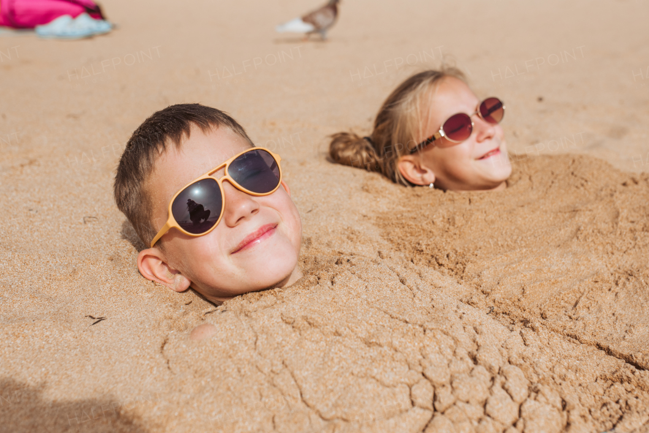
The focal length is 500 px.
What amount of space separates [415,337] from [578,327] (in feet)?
2.04

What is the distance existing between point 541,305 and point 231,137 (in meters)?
1.37

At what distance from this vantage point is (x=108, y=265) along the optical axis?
2.21 meters

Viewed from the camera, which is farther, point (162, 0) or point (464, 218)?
point (162, 0)

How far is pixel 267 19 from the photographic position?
892cm

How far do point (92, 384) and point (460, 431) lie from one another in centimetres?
110

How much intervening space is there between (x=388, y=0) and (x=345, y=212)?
965 centimetres

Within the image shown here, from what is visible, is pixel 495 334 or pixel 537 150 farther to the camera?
pixel 537 150

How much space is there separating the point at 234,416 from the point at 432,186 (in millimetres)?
1970

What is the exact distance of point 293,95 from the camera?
4.62 m

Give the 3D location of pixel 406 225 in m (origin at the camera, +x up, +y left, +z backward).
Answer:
(-0.05, -0.42, -2.58)

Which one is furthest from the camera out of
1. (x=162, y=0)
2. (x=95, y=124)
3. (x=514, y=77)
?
(x=162, y=0)

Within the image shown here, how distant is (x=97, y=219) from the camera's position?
262 cm

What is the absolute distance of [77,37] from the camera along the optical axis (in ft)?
22.8

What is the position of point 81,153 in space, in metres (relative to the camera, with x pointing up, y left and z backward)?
(0.42, 1.59, -3.36)

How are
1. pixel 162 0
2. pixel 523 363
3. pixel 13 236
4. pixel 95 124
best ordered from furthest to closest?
pixel 162 0
pixel 95 124
pixel 13 236
pixel 523 363

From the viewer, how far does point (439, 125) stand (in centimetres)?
289

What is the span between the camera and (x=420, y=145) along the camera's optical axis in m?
2.95

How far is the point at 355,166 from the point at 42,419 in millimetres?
2239

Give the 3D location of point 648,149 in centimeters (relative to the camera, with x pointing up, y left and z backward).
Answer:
(47, -228, -343)

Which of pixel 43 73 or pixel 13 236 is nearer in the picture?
pixel 13 236

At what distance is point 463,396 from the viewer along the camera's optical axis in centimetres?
147

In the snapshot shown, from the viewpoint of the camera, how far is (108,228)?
2544 mm
